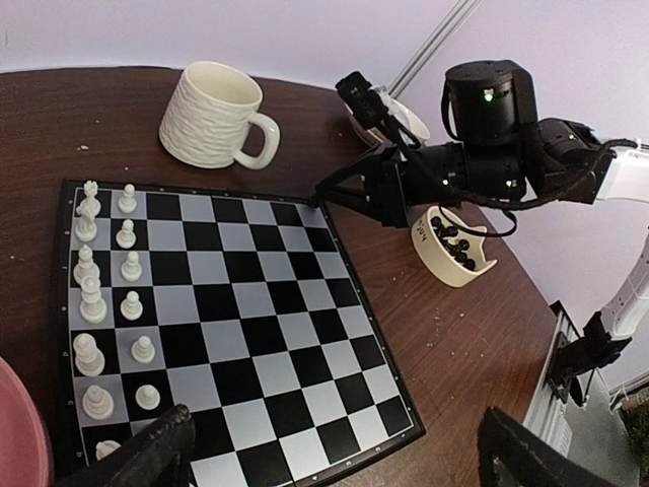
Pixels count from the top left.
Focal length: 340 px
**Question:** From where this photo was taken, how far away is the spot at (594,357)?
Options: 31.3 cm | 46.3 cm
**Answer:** 46.3 cm

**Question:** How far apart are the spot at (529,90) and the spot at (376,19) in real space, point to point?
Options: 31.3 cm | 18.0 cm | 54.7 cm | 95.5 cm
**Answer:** 54.7 cm

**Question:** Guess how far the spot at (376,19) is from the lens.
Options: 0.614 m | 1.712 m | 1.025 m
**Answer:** 0.614 m

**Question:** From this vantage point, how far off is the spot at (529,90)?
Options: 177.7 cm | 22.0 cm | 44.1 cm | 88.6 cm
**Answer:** 22.0 cm

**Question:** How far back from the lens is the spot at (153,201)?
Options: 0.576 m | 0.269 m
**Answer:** 0.269 m

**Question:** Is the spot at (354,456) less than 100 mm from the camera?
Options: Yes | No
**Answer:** No

